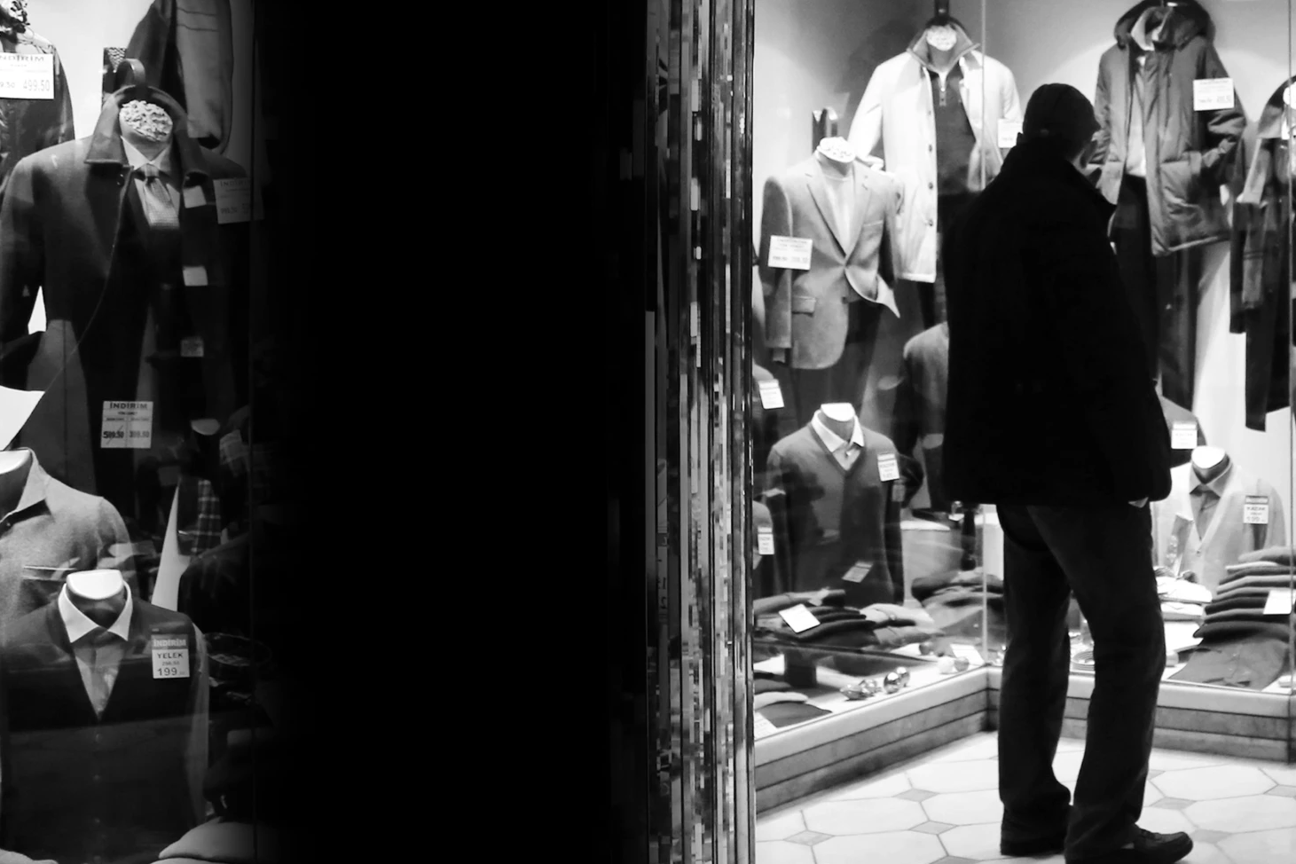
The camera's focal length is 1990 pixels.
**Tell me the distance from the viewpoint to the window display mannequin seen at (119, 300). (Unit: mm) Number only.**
3616

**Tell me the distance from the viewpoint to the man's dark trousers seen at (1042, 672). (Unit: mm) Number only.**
4678

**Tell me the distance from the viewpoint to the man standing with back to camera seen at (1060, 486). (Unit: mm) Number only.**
4303

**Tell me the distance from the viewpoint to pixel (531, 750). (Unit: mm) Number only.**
1919

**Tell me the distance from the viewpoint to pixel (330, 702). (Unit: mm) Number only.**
1936

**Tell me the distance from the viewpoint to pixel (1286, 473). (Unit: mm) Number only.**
5833

